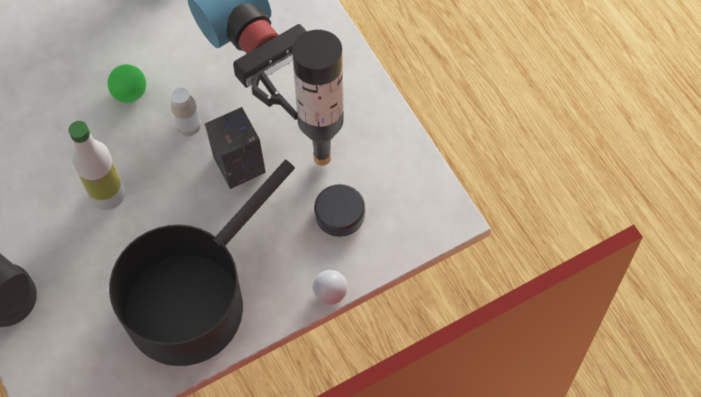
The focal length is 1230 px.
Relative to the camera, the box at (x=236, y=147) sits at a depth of 1.99 m.
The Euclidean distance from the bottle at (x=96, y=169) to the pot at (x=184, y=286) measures 0.24 m.
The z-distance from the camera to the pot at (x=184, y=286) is 2.02 m.
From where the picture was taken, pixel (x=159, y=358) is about 1.94 m away.
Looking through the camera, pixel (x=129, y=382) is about 1.96 m away.
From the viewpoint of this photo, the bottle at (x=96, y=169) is 1.96 m away.
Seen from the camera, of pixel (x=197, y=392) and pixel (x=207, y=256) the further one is pixel (x=197, y=392).
